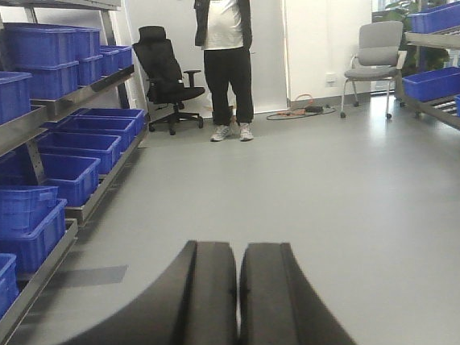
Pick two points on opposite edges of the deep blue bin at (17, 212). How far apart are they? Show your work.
Real size ~ 17.7 cm
Endpoints: (17, 186), (17, 234)
Apparent size = 234 - 186 = 48 px
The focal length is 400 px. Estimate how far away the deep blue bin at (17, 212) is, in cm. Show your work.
Distance from the camera = focal length * real size / apparent size = 400 * 17.7 / 48 = 147.5 cm
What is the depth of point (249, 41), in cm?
332.7
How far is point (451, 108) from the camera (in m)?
3.028
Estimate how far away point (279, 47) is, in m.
4.230
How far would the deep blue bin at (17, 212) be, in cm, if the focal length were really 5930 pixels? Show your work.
Distance from the camera = focal length * real size / apparent size = 5930 * 17.7 / 48 = 2186.7 cm
